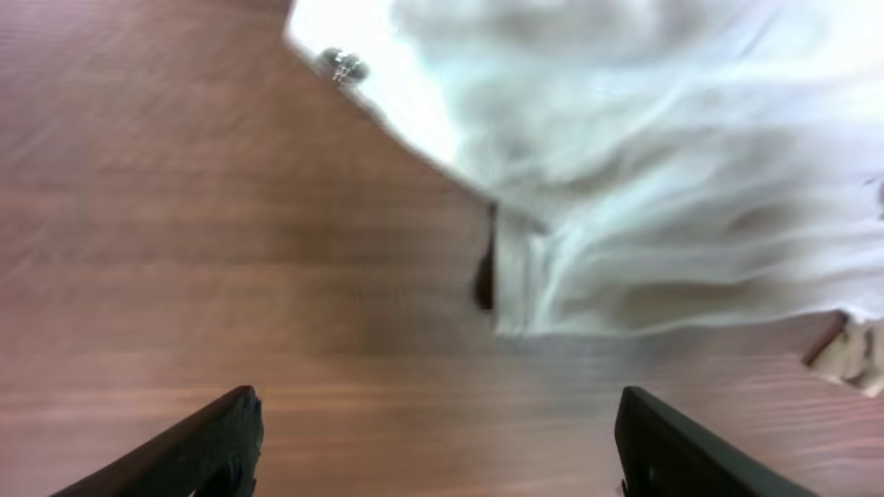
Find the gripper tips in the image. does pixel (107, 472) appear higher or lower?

Pixel (107, 472) is lower in the image.

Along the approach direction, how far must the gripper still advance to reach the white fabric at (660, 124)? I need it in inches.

Approximately 2.6in.

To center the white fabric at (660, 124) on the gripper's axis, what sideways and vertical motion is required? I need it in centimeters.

It's 6.6cm right and 4.7cm up in the gripper's frame.

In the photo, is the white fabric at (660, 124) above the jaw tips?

Yes.

